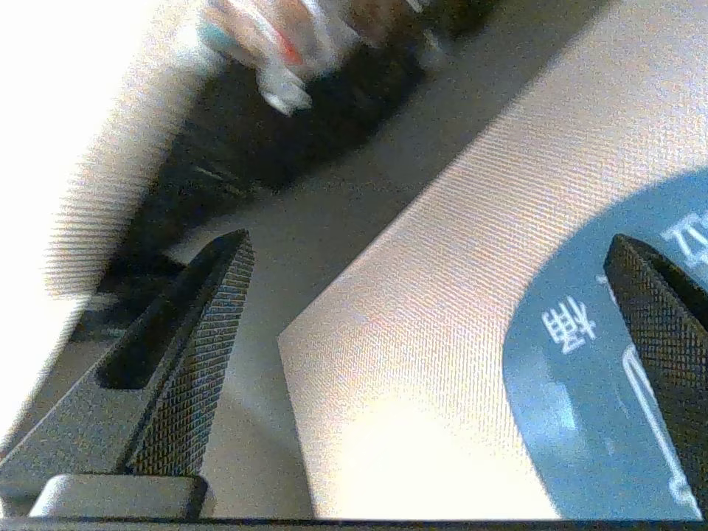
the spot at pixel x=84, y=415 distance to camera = 2.8 in.
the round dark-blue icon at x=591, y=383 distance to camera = 5.0 in.
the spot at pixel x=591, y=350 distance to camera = 5.0 in.
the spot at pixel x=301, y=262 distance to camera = 13.6 in.
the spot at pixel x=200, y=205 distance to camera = 10.6 in.
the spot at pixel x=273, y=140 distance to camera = 13.4 in.
